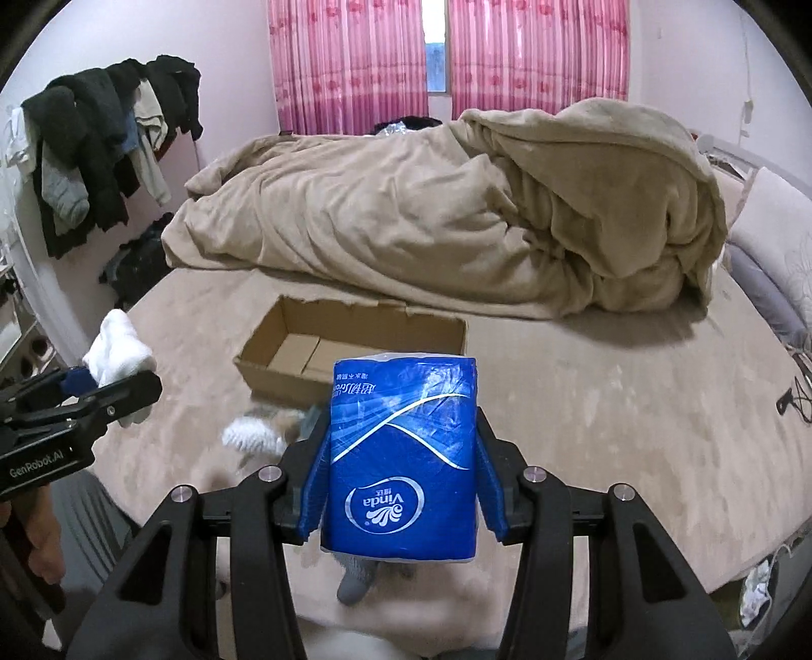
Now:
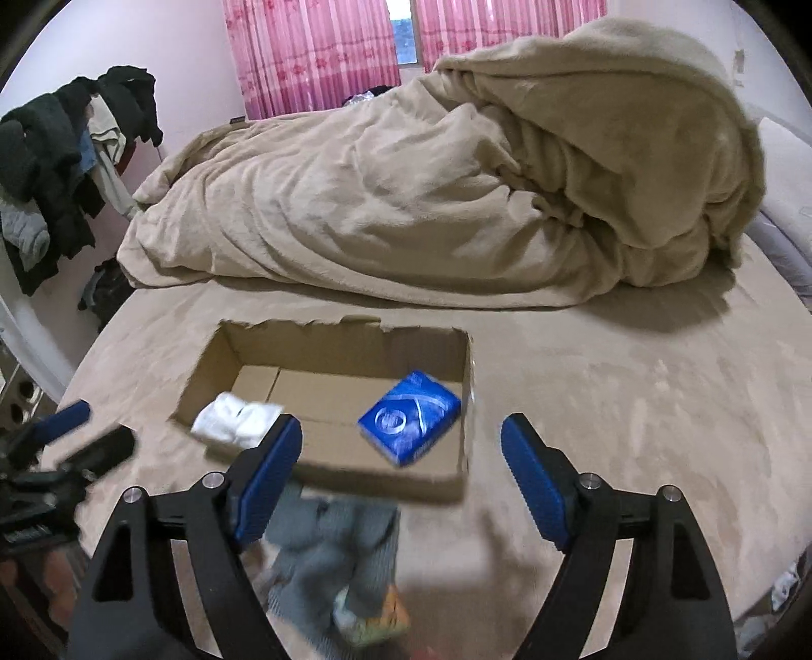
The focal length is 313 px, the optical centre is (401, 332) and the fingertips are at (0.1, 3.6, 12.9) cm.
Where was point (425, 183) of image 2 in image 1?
[444, 215]
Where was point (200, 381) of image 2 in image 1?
[258, 339]
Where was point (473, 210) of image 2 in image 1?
[478, 238]
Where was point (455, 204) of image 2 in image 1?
[465, 233]
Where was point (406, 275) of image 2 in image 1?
[423, 282]
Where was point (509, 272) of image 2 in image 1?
[501, 288]
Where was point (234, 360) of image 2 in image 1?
[283, 328]
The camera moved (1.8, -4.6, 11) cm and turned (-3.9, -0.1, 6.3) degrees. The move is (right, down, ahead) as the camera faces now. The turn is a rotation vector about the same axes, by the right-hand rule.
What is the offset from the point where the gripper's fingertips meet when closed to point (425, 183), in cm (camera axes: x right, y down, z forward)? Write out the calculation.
Same point in image 1: (444, 215)
Lens distortion: small
Corrected for the turn = (444, 215) rotated by (3.9, 0.1, -6.3) degrees = (431, 186)
Disparity in x = 431 - 425 = 6 px, too small to triangulate
Estimated depth ~ 29.5 cm
Right of the camera ~ 2.4 cm
Down from the camera ~ -15.3 cm
Offset = (right, down, depth) - fingertips = (2.4, -15.3, 29.5) - (0.1, 3.6, 12.9) = (2.3, -18.9, 16.6) cm
Between the fingers? no
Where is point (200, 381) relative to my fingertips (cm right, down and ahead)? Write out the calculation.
Same point in image 1: (258, 339)
Lens distortion: too large to triangulate
Estimated depth ~ 25.7 cm
Right of the camera ~ -19.6 cm
Down from the camera ~ 4.7 cm
Offset = (right, down, depth) - fingertips = (-19.6, 4.7, 25.7) - (0.1, 3.6, 12.9) = (-19.7, 1.1, 12.8) cm
Between the fingers? no
